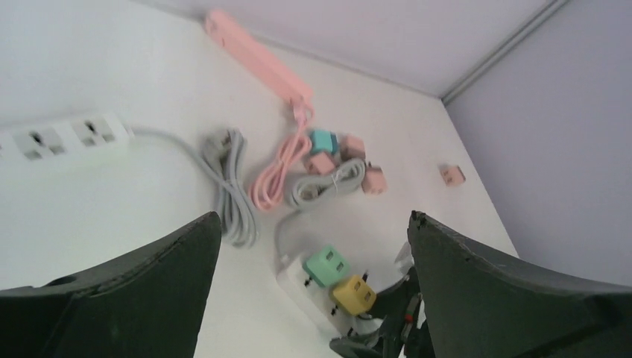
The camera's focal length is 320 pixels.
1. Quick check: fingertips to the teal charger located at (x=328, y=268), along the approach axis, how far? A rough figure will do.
76 mm.
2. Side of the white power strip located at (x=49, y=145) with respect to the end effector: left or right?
Left.
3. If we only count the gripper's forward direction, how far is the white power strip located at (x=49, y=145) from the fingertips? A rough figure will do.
157 mm.
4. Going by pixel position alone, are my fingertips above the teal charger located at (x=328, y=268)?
Yes.
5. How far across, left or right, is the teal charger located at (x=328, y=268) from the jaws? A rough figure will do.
14 mm right.
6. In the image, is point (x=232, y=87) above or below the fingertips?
Above.
